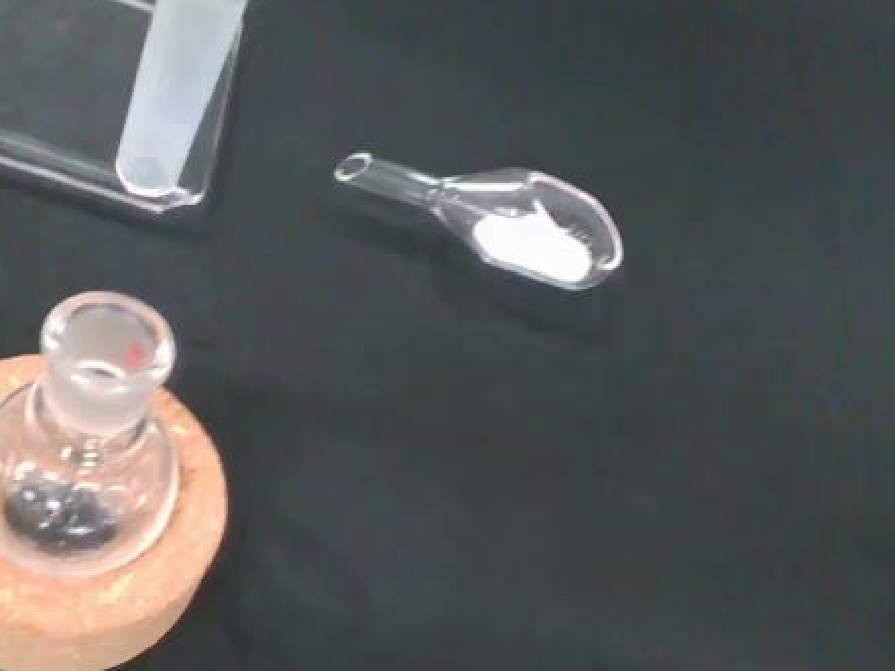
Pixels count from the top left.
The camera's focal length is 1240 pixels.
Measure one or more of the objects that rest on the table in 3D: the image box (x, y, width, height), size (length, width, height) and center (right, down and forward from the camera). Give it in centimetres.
- glass weighing funnel: [334, 152, 290, 139]; [10.5, 2.7, 2.4]; [1.4, -4.2, 44.2] cm

